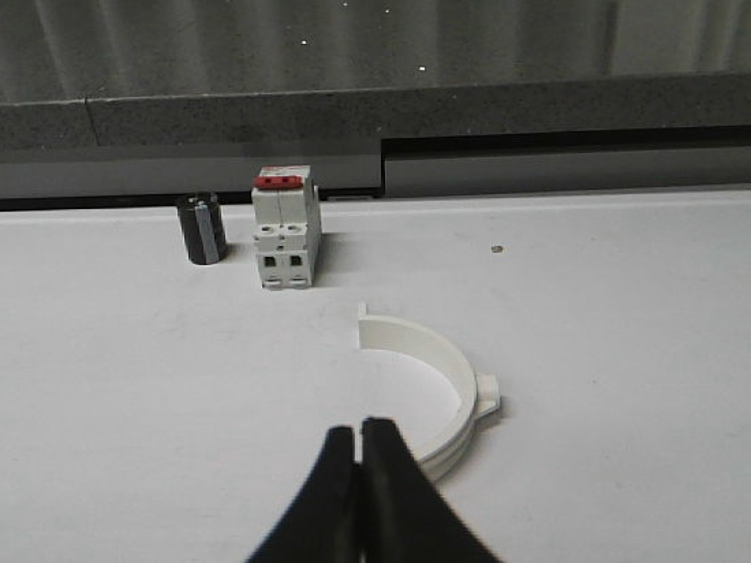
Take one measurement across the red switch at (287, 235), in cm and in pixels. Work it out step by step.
True size ≈ 8.3 cm
Endpoints: (284, 166), (291, 289)
Size in the image = √((291 − 284)² + (289 − 166)²) = 123 px
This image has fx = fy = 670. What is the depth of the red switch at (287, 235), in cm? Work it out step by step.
Distance from the camera = focal length × true size / size in the image = 670 × 8.3 / 123 = 45.2 cm
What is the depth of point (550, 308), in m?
0.42
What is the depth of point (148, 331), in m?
0.43
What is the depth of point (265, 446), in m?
0.34
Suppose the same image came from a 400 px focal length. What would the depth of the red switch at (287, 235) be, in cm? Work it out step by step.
Distance from the camera = focal length × true size / size in the image = 400 × 8.3 / 123 = 27.0 cm
